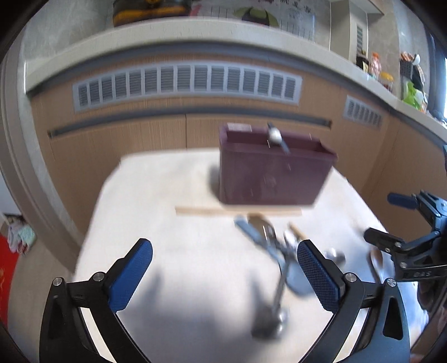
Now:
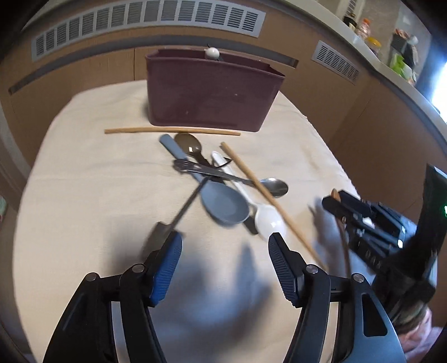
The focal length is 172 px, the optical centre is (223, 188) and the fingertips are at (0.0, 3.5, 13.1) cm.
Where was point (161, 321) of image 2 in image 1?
out of view
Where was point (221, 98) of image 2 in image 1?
[282, 179]
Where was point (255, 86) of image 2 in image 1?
[313, 167]
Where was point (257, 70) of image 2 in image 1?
[315, 153]
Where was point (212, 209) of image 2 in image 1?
[293, 284]
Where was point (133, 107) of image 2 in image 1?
[197, 184]
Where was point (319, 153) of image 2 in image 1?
[363, 218]
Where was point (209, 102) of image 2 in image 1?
[272, 184]
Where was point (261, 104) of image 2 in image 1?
[318, 183]
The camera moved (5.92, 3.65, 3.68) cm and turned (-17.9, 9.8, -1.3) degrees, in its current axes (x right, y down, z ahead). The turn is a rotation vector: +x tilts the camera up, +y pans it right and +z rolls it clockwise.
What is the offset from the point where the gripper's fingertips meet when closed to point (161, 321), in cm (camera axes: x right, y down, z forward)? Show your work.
Same point in image 1: out of view, so can't triangulate
Depth ≈ 10.1 cm
Right of the camera ≈ -5.0 cm
Down from the camera ≈ 10.7 cm
From the fingertips = (right, down, depth) − fingertips = (-5.0, 10.7, 10.1) − (0.0, 3.5, 13.1) = (-5.0, 7.2, -3.0) cm
Would the fingertips close on that exact spot? no
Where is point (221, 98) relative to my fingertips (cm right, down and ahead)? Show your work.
Same point in image 1: (282, 179)
Lens distortion: too large to triangulate
Depth ≈ 20.6 cm
Right of the camera ≈ -0.4 cm
Down from the camera ≈ -12.0 cm
From the fingertips = (right, down, depth) − fingertips = (-0.4, -12.0, 20.6) − (0.0, 3.5, 13.1) = (-0.4, -15.5, 7.5) cm
Would the fingertips close on that exact spot? no
